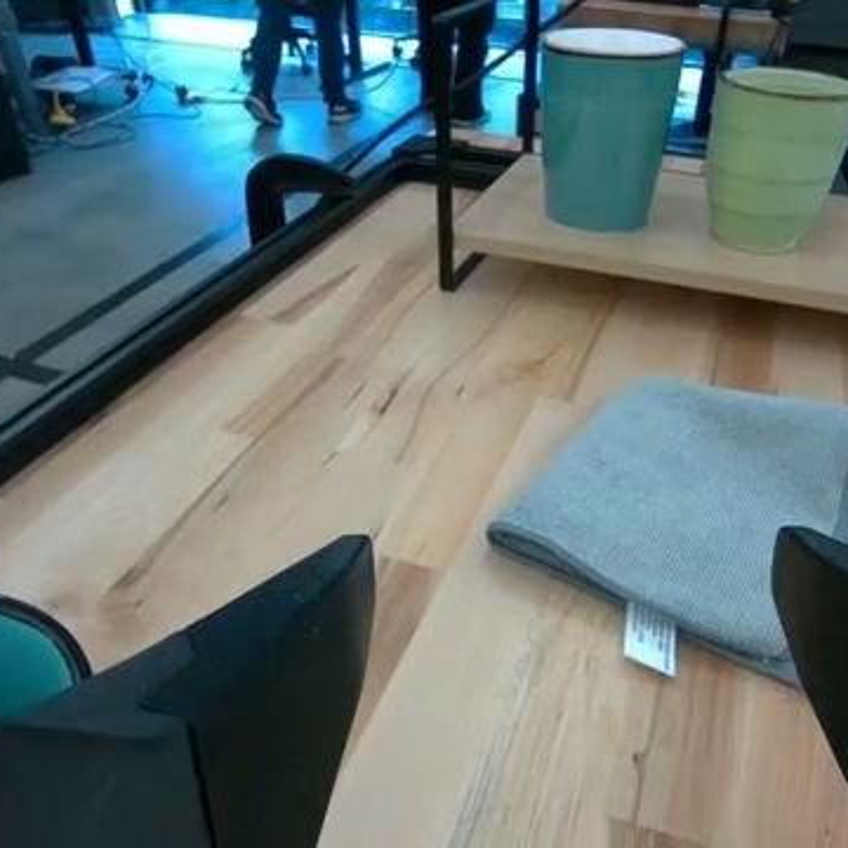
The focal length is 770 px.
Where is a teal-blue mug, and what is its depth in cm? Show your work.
Location: (611, 81)
Opposite edges: (542, 129), (667, 129)
Apparent size = 667 − 542 = 125 px
Real size ≈ 8.2 cm
Depth = focal length × real size ÷ apparent size = 770 × 8.2 ÷ 125 = 50.5 cm
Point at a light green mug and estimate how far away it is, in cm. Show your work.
Location: (783, 109)
Opposite edges: (757, 251), (793, 71)
Apparent size = √((793 − 757)² + (251 − 71)²) = 184 px
Real size ≈ 11.7 cm
Depth = focal length × real size ÷ apparent size = 770 × 11.7 ÷ 184 = 49.0 cm
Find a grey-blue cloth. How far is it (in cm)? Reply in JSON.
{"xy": [698, 467], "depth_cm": 37.6}
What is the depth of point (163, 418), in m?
0.425
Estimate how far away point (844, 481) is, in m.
0.357
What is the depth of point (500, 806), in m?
0.255
